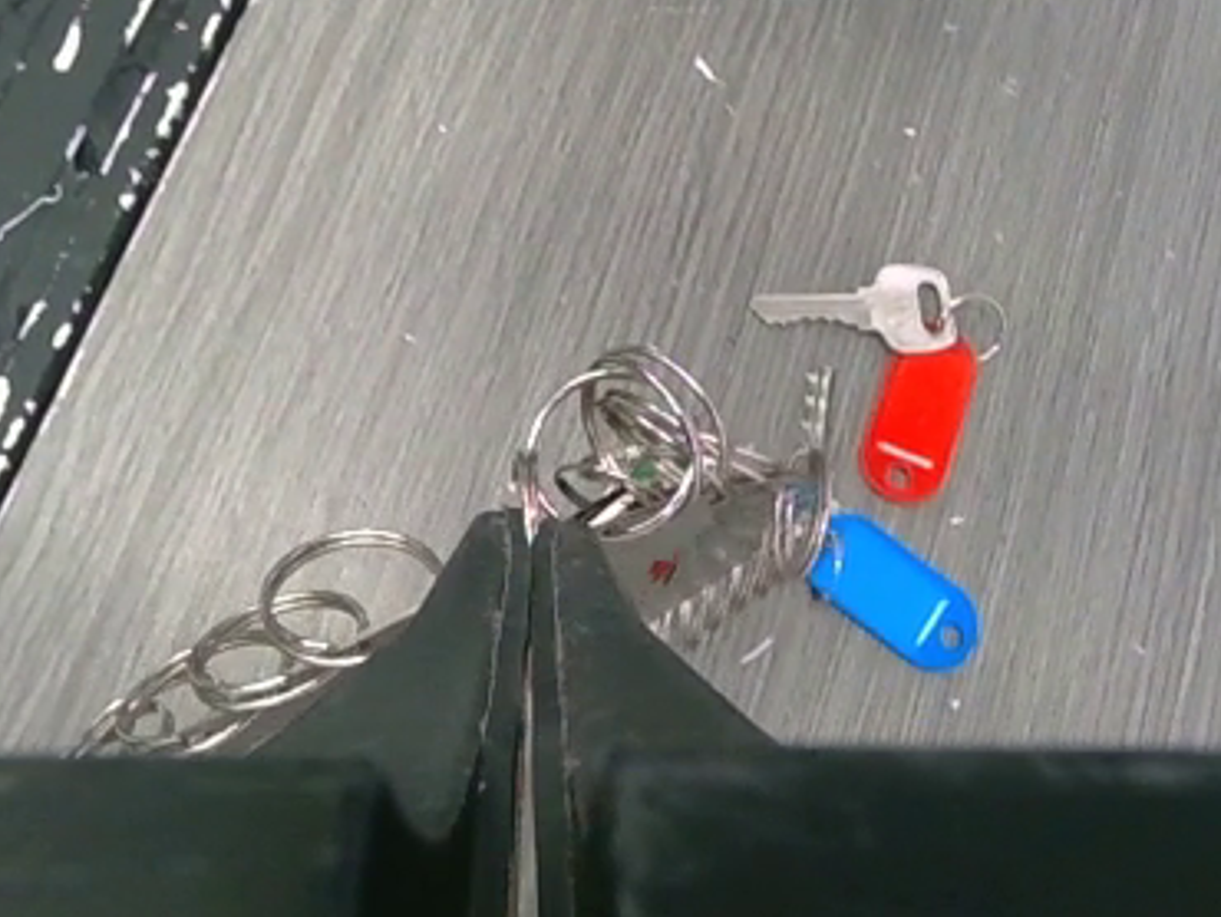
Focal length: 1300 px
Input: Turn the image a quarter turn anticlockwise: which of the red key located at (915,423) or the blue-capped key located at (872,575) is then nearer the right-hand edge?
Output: The blue-capped key.
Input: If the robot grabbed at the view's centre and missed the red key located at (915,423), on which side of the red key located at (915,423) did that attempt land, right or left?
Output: Left.
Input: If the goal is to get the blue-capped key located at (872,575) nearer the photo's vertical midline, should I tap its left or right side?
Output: Right.
